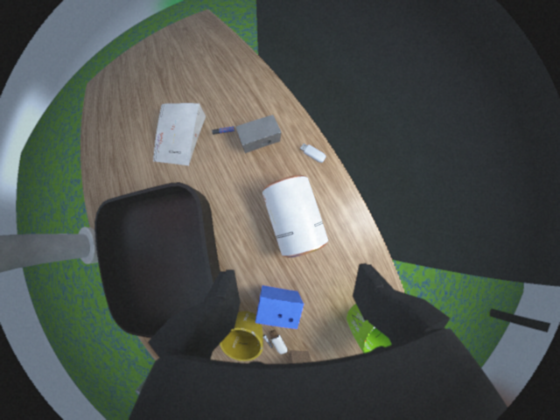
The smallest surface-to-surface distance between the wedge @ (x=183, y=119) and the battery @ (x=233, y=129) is 2.9 cm.
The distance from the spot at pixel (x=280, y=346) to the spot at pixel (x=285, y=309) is 11.4 cm.
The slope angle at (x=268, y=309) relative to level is 0°.
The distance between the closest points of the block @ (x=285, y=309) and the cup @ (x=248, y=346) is 1.0 cm.
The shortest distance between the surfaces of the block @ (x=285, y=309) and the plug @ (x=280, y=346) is 3.9 cm.
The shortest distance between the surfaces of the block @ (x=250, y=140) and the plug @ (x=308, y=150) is 4.0 cm.
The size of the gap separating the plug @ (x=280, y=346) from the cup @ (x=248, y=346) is 1.4 cm.
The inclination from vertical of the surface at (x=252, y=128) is 90°.
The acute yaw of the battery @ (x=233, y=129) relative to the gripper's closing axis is 4°.
